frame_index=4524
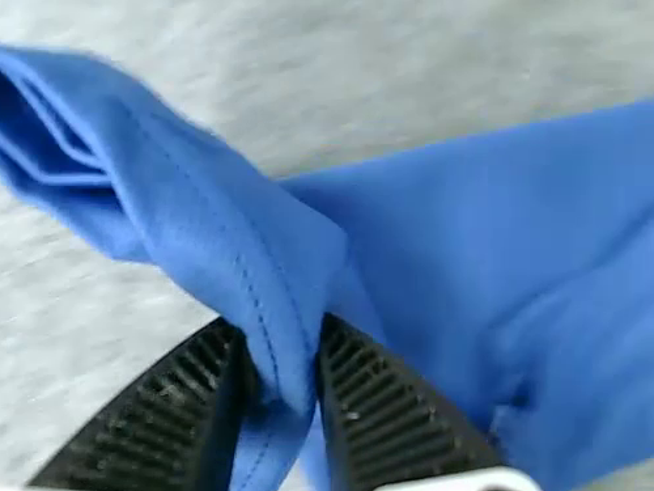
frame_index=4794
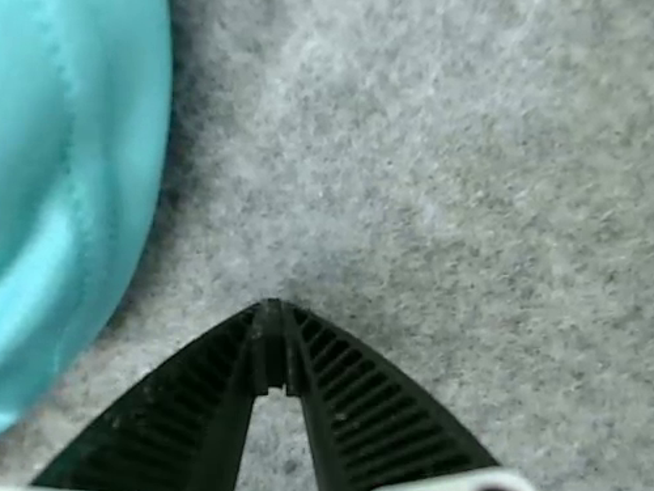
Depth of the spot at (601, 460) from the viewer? approx. 150 mm
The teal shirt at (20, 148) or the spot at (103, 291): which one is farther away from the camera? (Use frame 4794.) the spot at (103, 291)
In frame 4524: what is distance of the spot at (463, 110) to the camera approx. 224 mm
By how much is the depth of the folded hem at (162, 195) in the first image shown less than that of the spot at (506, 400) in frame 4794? 28 mm
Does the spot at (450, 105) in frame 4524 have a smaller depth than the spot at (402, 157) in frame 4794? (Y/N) N
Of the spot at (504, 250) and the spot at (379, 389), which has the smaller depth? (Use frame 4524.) the spot at (379, 389)
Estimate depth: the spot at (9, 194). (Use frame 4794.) approx. 75 mm
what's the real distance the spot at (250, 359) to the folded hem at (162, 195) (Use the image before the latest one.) approx. 37 mm
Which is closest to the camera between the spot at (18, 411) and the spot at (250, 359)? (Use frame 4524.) the spot at (250, 359)
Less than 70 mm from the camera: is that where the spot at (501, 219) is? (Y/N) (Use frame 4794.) N
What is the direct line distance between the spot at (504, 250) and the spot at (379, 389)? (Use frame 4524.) approx. 115 mm
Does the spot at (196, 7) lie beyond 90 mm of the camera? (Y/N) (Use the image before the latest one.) Y
